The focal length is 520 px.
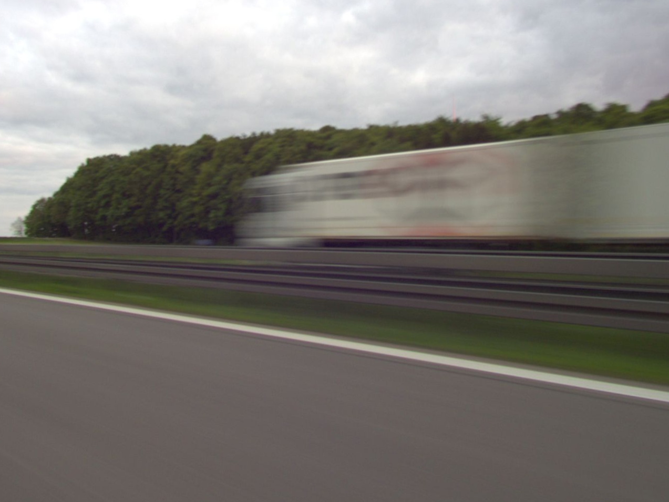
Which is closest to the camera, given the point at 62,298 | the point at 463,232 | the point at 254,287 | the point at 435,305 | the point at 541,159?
the point at 435,305

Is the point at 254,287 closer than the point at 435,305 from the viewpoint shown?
No

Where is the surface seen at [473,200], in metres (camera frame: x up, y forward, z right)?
(1.41, 15.41, 3.87)

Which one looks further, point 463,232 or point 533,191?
point 463,232

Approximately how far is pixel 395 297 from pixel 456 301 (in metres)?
0.85

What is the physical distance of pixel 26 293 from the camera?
12091mm

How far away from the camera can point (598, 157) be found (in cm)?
1374

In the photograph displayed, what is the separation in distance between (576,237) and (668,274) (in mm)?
8666

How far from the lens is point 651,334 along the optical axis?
6.54 metres

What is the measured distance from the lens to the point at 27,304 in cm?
1028

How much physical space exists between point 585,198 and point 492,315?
8690 millimetres

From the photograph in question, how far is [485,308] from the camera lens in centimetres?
674

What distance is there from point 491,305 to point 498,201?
880cm

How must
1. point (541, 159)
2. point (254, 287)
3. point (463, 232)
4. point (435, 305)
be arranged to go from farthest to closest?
point (463, 232)
point (541, 159)
point (254, 287)
point (435, 305)

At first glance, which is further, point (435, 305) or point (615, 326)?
point (435, 305)

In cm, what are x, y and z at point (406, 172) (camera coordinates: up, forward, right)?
(235, 1652, 217)

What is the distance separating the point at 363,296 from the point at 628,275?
3161mm

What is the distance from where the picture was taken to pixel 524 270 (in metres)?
6.69

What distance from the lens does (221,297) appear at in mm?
10895

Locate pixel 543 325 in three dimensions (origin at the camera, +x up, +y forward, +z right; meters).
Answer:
(-0.95, 7.42, 2.72)

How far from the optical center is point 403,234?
16.6 meters

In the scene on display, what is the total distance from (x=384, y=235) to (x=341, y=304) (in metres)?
8.45

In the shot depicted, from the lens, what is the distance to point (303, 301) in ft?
28.6
